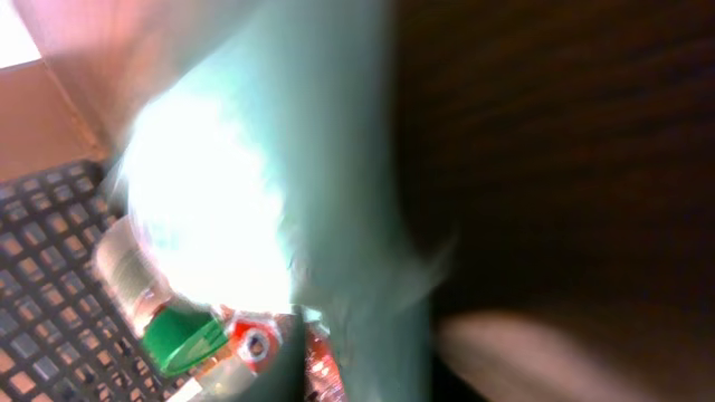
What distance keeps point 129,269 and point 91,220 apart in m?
0.315

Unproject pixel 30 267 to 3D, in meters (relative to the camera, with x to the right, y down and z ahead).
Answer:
(-0.361, 0.076, 0.400)

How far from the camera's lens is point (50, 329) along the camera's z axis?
0.415 m

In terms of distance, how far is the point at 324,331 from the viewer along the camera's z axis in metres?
0.098

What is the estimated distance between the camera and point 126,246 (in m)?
0.198

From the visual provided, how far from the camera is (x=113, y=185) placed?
45.8 centimetres

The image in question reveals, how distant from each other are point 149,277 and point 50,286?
0.332 m

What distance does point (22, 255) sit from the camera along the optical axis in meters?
0.395

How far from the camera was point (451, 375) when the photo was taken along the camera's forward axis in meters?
0.060

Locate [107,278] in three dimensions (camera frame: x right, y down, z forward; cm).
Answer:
(-13.6, 4.4, 19.9)

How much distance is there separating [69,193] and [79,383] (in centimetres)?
23.4

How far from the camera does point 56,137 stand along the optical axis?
0.729 metres

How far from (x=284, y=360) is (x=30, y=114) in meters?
0.920

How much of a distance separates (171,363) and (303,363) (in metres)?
0.150

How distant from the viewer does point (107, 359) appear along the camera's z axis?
1.502 ft

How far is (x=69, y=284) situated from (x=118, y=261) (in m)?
0.317

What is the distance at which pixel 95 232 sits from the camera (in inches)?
17.36

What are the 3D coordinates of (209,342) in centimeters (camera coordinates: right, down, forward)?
(-7.8, 7.7, 19.3)
